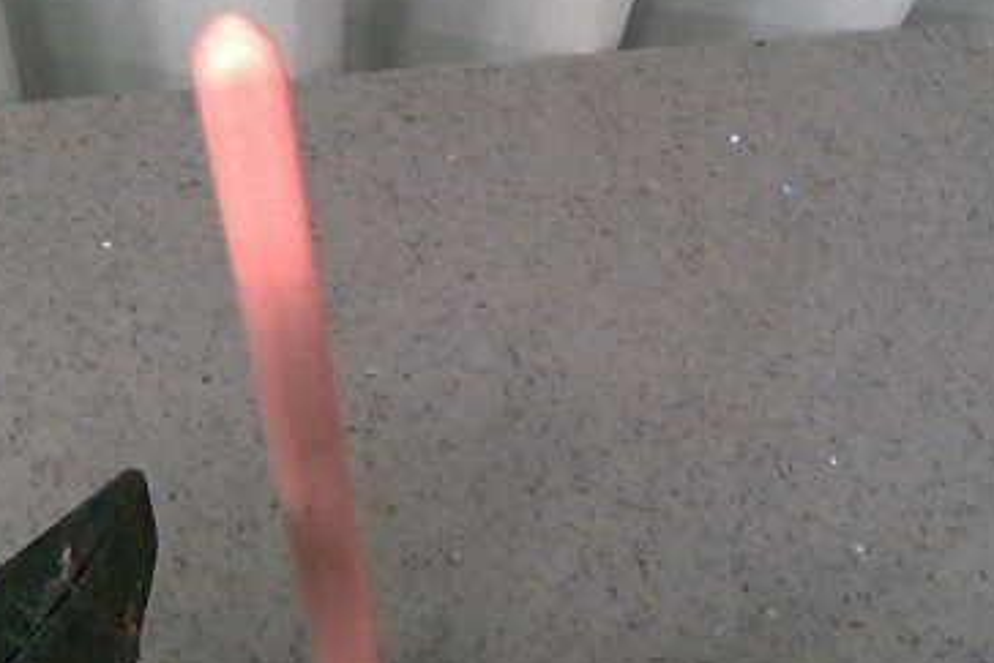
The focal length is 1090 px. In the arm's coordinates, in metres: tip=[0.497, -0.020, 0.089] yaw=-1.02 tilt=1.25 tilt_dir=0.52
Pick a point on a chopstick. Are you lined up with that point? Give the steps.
Chopstick: pixel (285, 407)
Spot straight below the gripper: below the image
Offset right in the image ≈ -0.027 m
Offset up in the image ≈ 0.004 m
Image right, in the arm's axes = (cos(yaw), sin(yaw)) = (cos(-1.02), sin(-1.02)) = (0.523, -0.852)
Image up, in the arm's axes = (-sin(yaw), cos(yaw)) = (0.852, 0.523)
Move = offset right × image right + offset up × image up = -0.027 × (0.523, -0.852) + 0.004 × (0.852, 0.523) = (-0.011, 0.025) m
New position = tip + move = (0.497, -0.020) + (-0.011, 0.025) = (0.486, 0.005) m
Length of the move = √((-0.011)² + 0.025²) = 0.027 m
Lined up (within 0.02 m)? 0.027 ≥ 0.02, so no
